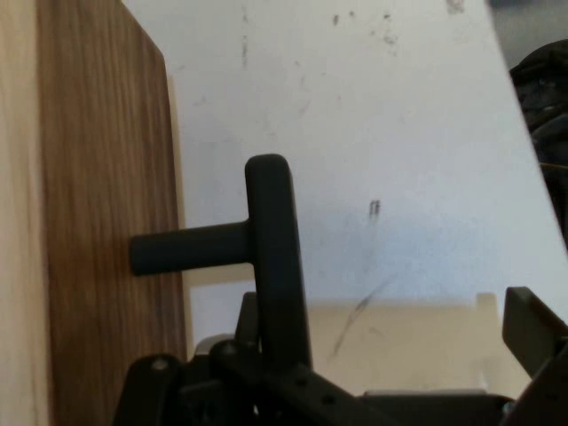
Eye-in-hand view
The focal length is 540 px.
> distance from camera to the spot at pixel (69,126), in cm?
About 16 centimetres.
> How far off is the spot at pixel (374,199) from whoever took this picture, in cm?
It's roughly 24 centimetres from the lens.
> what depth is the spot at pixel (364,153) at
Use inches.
The spot at pixel (364,153) sits about 9 inches away.
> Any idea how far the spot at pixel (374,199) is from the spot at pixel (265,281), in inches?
4 inches or so.
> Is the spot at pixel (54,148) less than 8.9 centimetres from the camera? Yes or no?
No
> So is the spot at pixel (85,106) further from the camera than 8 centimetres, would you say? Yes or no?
Yes
